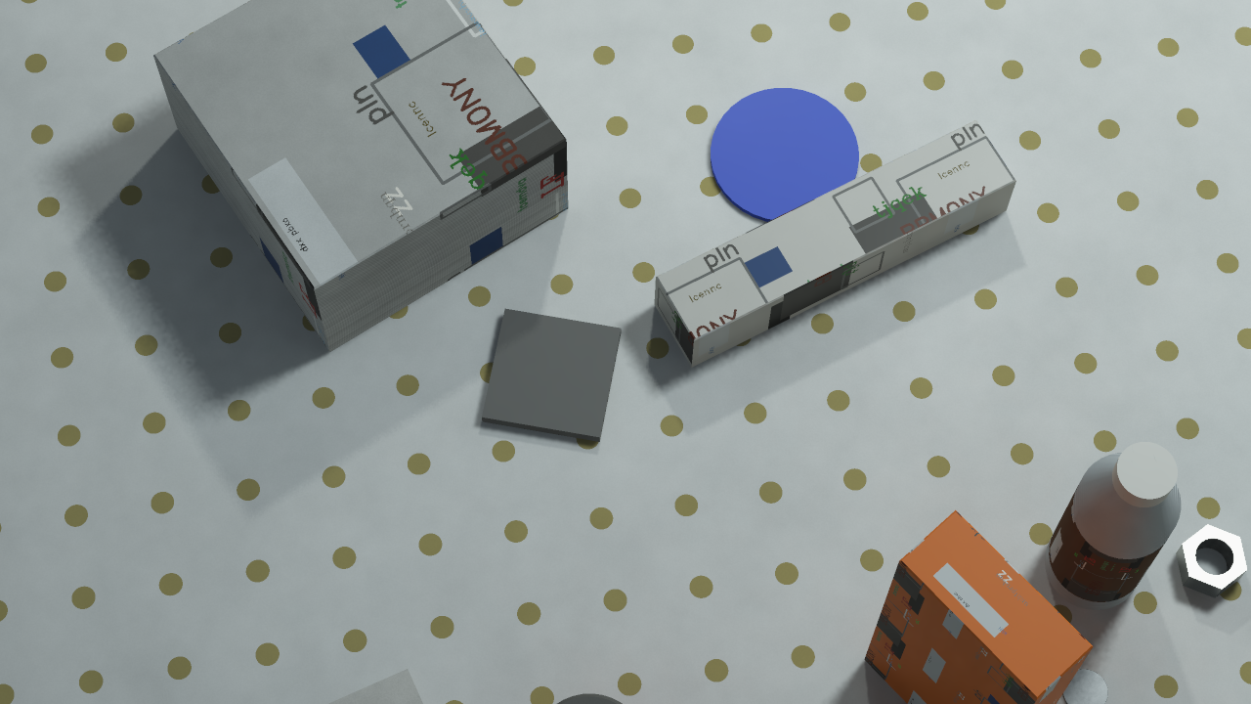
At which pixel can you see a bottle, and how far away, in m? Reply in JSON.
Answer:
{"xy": [1114, 526], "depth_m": 1.303}

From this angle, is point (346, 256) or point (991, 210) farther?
point (991, 210)

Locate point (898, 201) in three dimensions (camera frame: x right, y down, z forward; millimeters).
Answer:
(153, -84, 1456)

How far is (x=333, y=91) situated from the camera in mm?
1423

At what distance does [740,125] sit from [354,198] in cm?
24.7

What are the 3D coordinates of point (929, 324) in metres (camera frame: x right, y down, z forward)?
(0.173, -0.016, 1.472)

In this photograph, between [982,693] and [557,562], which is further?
[557,562]

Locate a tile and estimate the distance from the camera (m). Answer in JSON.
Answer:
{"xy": [551, 374], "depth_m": 1.450}

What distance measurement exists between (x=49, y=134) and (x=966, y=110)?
536 millimetres

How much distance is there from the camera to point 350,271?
138.7 cm

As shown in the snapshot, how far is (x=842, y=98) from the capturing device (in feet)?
5.00

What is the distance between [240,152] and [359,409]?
0.518 feet

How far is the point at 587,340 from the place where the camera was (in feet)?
4.78

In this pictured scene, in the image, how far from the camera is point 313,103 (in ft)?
4.66

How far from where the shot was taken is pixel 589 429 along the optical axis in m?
1.44

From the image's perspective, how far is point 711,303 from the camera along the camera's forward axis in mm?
1431

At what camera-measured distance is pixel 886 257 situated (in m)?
1.46

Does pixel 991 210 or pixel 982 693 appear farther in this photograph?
pixel 991 210

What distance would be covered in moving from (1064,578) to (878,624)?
0.397 ft
